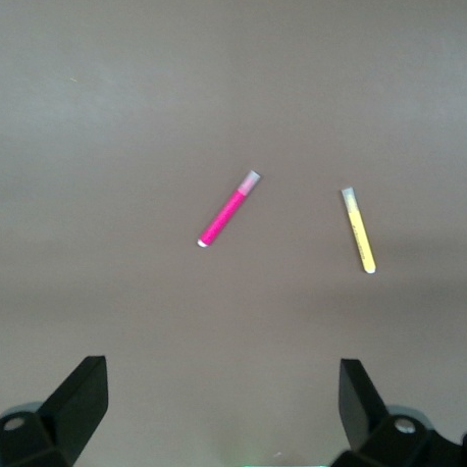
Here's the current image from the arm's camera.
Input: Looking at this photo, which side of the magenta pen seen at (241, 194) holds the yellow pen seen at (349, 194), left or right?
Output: right
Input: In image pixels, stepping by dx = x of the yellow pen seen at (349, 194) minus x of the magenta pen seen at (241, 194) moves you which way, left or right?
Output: right
